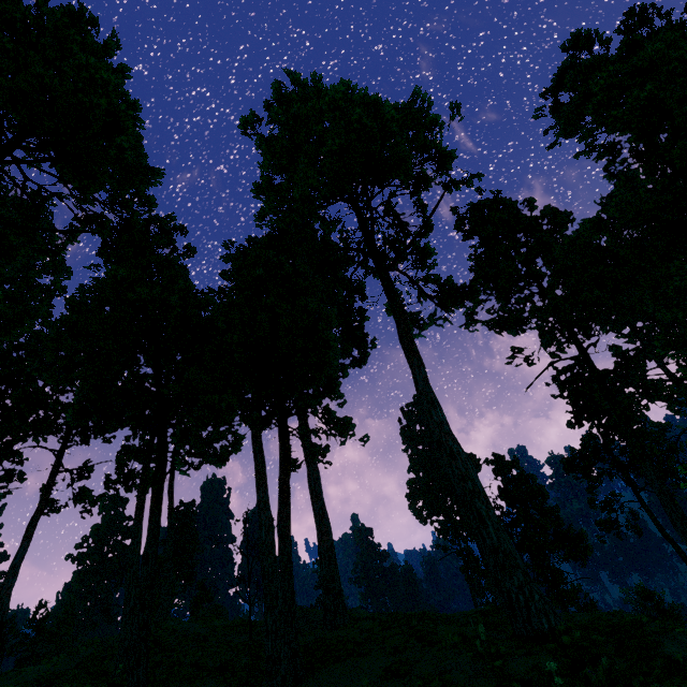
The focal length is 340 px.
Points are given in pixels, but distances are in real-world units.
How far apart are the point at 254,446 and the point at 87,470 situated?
24506mm

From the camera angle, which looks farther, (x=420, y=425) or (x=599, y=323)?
(x=420, y=425)

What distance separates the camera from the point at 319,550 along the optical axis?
21156 mm

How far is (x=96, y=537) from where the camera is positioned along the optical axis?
230 ft

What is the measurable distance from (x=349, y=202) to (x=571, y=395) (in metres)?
29.7

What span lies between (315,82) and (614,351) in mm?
58163

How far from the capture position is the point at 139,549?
2141 centimetres

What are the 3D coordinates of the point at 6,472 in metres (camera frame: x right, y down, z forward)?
(-26.65, 10.24, 27.20)

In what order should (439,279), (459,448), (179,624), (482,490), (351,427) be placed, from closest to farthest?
(482,490)
(459,448)
(351,427)
(439,279)
(179,624)

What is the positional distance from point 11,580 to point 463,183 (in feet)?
131

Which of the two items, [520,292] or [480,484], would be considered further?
[520,292]

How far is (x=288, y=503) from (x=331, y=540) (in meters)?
6.90

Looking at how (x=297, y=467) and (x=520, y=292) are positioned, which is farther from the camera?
(x=297, y=467)

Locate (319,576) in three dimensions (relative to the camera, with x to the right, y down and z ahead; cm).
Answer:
(-516, 4987, 7338)

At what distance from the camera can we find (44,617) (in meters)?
40.6

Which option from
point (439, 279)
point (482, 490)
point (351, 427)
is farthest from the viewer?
point (439, 279)

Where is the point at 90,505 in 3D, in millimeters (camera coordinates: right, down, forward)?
(-21549, 13771, 29281)

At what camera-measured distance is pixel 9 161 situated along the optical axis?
43.6ft

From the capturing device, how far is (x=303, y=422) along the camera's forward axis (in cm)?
2664

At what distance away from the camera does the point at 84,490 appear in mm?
30016

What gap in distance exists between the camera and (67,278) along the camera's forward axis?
5331cm

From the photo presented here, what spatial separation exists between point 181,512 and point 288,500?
6102 cm
